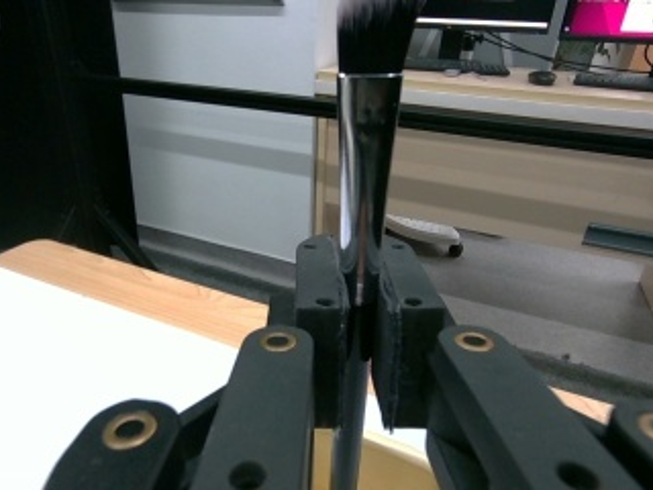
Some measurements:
The straight-line distance between the makeup brush at (366,133) and the spot at (433,325) is four centimetres.
The vector from the spot at (164,84) to the spot at (372,125) has a length of one hundred twenty-seven centimetres.
Measured in 3D, the distance from the spot at (5,219) to the spot at (158,105) is sixty-three centimetres.
Of the spot at (356,435) and the makeup brush at (366,133), the one nearer the lens is the makeup brush at (366,133).
Depth-wise, of the spot at (5,219) and the spot at (433,325), the nearer is the spot at (433,325).
Going straight from the spot at (21,313) to the spot at (356,435) covers forty-four centimetres.
The depth of the spot at (164,84) is one hundred nineteen centimetres.
Judging by eye, the spot at (158,105) is one hundred fifty-eight centimetres from the camera.
